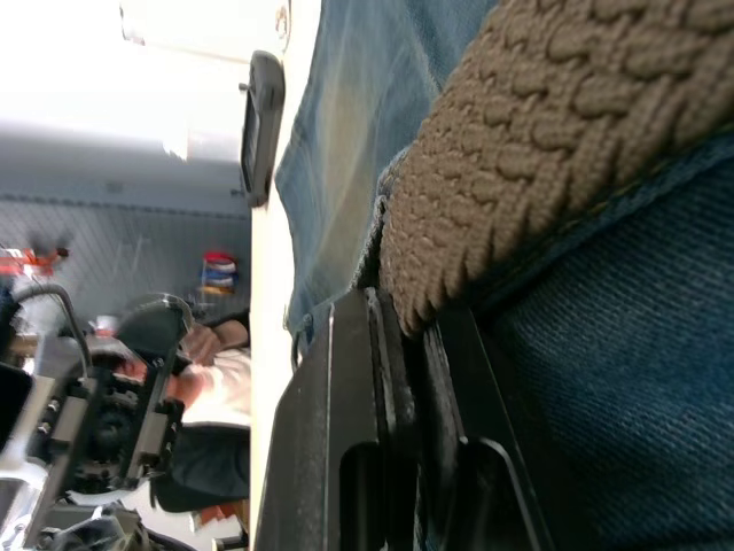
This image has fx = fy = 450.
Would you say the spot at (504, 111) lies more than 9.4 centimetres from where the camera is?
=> No
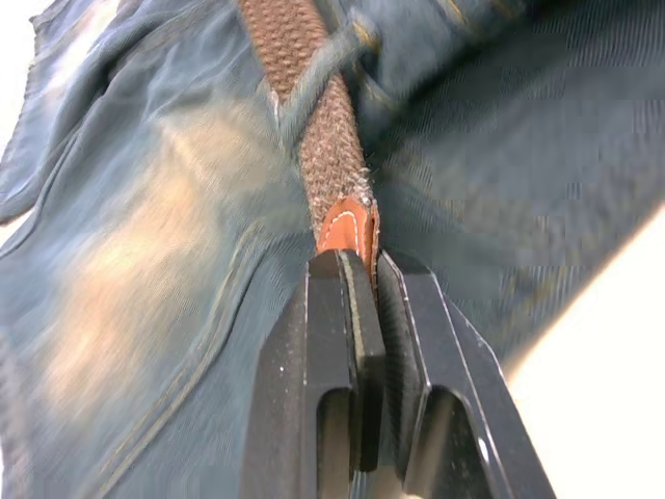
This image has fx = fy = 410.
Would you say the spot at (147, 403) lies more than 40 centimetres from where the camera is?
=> No
